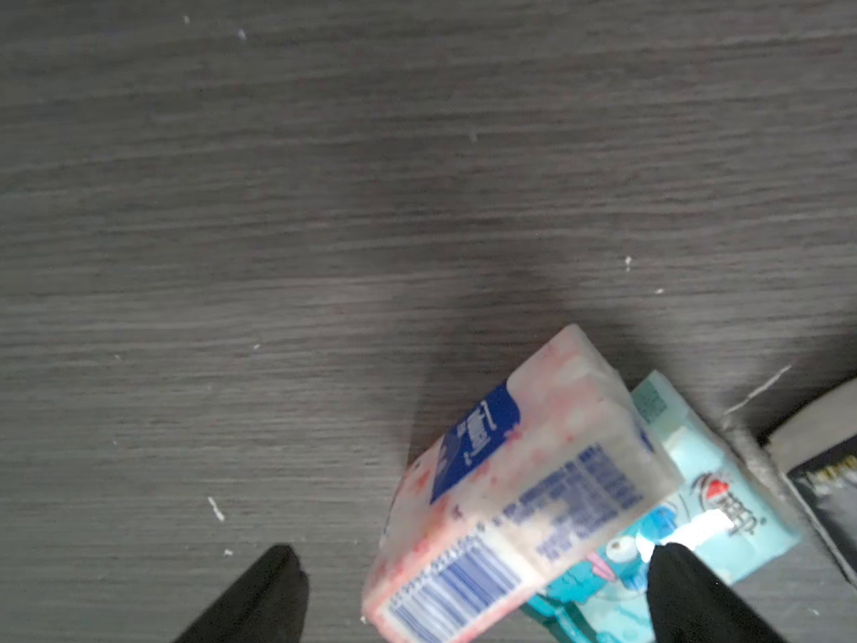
A scanner reads this picture one horizontal line at a time, beginning with the bottom line. Which of the pink-white pocket tissue packet seen at (547, 470) or the blue packet seen at (592, 607) does it reach first?
[A] the blue packet
[B] the pink-white pocket tissue packet
-> A
If you slide a sheet of paper down over the printed photo from its top edge, which of the pink-white pocket tissue packet seen at (547, 470) or the blue packet seen at (592, 607) gets hidden first?
[A] the blue packet
[B] the pink-white pocket tissue packet
-> B
